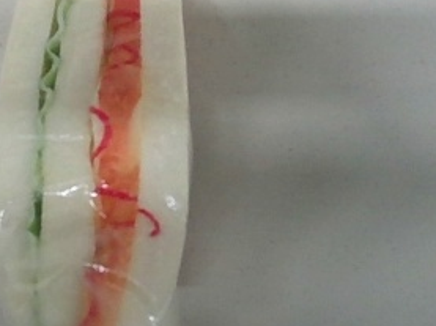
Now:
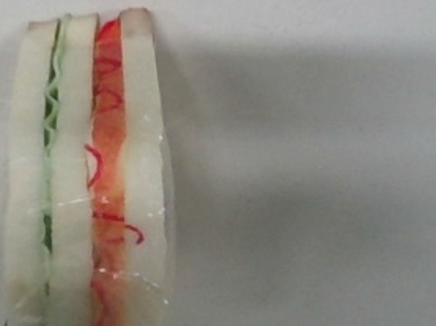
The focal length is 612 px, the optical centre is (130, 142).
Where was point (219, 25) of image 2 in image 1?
out of view
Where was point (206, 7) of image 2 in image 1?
out of view
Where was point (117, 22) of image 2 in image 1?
out of view
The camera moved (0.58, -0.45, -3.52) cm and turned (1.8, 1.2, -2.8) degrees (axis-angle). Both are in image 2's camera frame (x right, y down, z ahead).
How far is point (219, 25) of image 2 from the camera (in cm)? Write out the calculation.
Match in image 1: out of view, so can't triangulate
Depth by eye ≈ 22.7 cm
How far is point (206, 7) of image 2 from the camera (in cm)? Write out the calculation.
Match in image 1: out of view, so can't triangulate
Depth by eye ≈ 22.5 cm
